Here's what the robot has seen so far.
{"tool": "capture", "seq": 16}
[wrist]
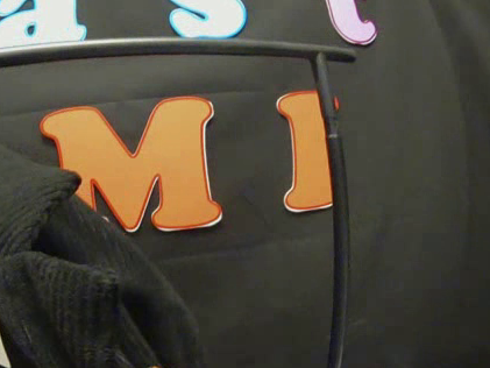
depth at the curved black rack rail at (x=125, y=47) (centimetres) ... 28
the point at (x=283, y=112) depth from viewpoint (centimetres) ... 84
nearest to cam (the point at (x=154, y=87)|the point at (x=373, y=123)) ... point at (x=154, y=87)
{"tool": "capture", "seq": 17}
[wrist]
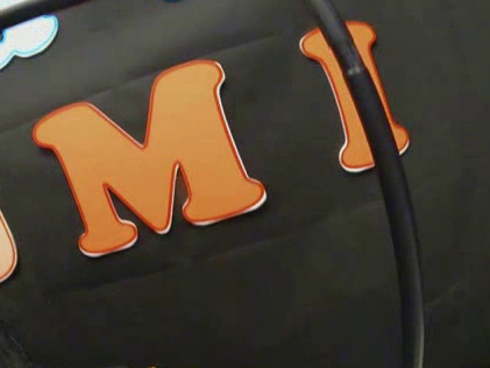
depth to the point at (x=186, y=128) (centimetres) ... 63
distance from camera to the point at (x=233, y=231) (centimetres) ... 68
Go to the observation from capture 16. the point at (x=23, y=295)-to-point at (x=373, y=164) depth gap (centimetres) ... 84
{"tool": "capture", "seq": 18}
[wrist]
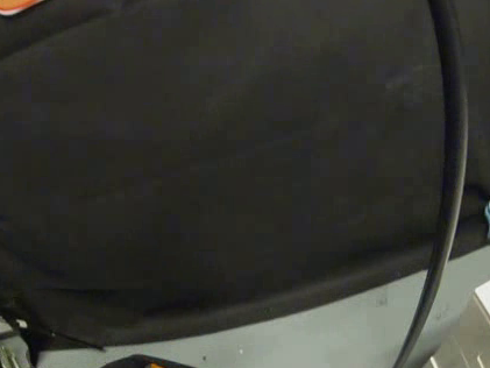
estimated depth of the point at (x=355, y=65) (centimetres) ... 70
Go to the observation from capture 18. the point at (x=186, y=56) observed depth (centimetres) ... 61
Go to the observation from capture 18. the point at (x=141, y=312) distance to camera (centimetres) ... 105
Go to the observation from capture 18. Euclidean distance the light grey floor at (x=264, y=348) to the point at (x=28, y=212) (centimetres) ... 83
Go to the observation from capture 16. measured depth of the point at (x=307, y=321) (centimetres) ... 94
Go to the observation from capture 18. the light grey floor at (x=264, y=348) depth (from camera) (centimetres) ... 105
